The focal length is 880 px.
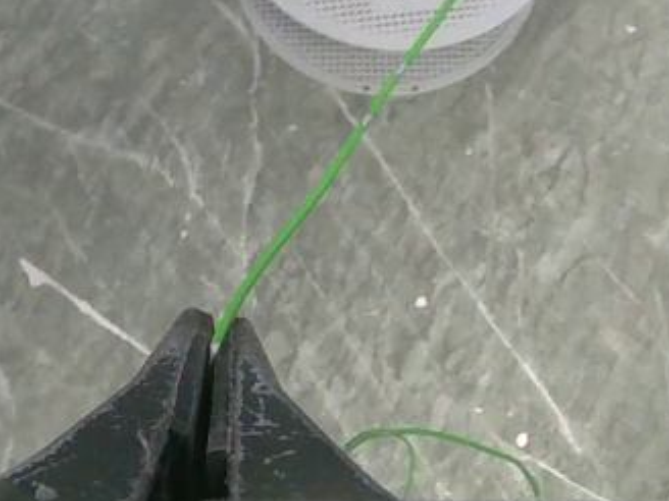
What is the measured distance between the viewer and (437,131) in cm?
54.8

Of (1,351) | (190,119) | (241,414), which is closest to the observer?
(241,414)

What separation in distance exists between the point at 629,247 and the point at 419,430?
16.7 cm

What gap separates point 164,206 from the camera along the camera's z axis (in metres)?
0.527

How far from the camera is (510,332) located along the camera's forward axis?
523 mm

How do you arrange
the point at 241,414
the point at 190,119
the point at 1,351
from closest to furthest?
the point at 241,414
the point at 1,351
the point at 190,119

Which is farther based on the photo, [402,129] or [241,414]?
[402,129]

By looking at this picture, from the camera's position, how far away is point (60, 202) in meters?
0.524

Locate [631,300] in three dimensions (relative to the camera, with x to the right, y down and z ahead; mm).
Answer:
(172, 29, 532)

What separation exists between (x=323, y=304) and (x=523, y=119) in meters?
0.170

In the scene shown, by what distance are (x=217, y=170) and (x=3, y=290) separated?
0.147m

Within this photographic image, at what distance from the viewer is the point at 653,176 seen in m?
0.550

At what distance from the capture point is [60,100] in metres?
0.538

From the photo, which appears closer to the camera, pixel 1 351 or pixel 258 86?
pixel 1 351

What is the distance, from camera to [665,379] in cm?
52.3

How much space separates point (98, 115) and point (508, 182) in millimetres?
255

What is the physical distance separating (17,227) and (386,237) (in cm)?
22.3

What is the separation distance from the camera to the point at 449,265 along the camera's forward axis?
1.739 ft

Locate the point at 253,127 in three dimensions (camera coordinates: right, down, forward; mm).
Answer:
(-51, -77, 542)

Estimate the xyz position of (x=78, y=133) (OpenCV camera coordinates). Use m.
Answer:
(-0.159, -0.073, 0.534)

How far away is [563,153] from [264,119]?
184 millimetres

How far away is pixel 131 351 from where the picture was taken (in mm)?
506
